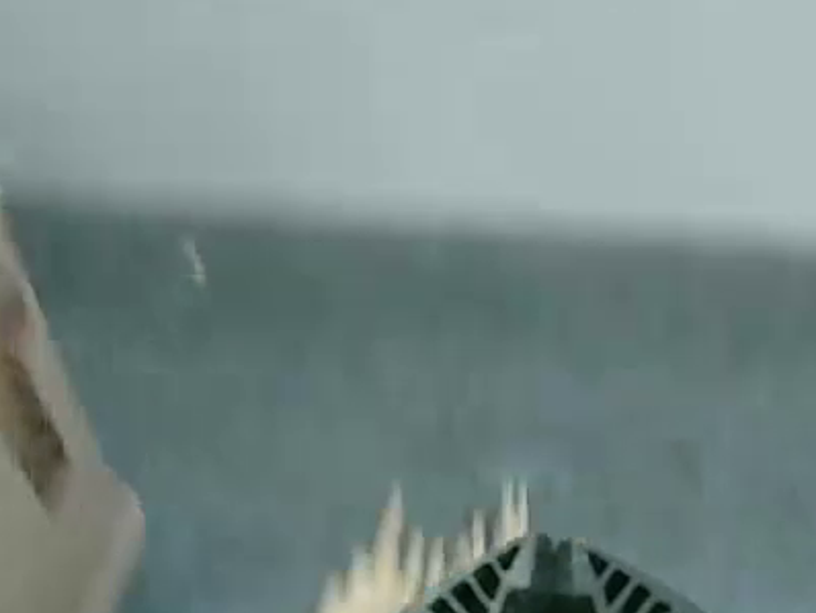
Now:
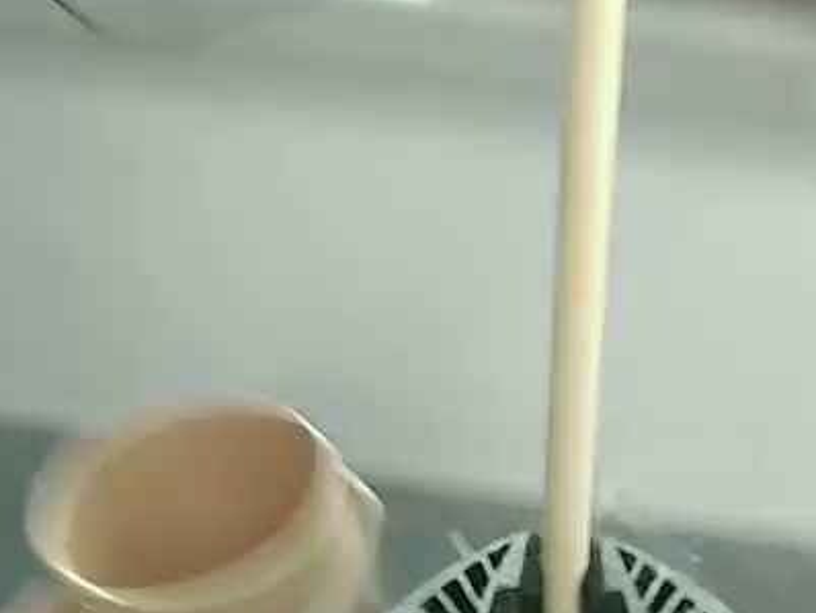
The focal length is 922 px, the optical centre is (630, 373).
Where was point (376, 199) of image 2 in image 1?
out of view
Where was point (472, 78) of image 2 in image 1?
out of view
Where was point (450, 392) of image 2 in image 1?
[207, 92]
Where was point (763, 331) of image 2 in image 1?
[569, 10]
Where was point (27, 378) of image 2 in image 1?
out of view
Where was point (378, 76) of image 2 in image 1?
out of view
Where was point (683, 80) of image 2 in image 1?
out of view
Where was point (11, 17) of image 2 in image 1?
out of view
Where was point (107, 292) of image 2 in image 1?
out of view
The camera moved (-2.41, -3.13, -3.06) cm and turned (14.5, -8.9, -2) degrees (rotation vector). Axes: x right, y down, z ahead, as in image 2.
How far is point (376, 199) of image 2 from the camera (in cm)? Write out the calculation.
Same point in image 1: out of view, so can't triangulate
Depth: about 44.8 cm
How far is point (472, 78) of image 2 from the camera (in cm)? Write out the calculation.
Same point in image 1: out of view, so can't triangulate
Depth: about 40.7 cm
